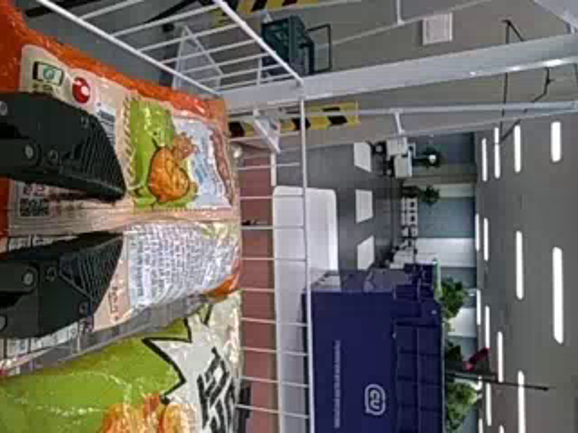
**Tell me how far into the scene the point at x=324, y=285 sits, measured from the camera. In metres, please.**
Close to 1.087 metres.

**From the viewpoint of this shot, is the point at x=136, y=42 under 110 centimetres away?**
No.

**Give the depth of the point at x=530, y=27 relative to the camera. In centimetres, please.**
Maybe 170.4 centimetres.

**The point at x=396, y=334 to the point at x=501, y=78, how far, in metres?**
Estimated: 1.351 metres.

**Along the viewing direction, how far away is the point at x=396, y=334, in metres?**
Roughly 0.928 metres.

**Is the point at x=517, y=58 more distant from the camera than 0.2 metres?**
Yes.

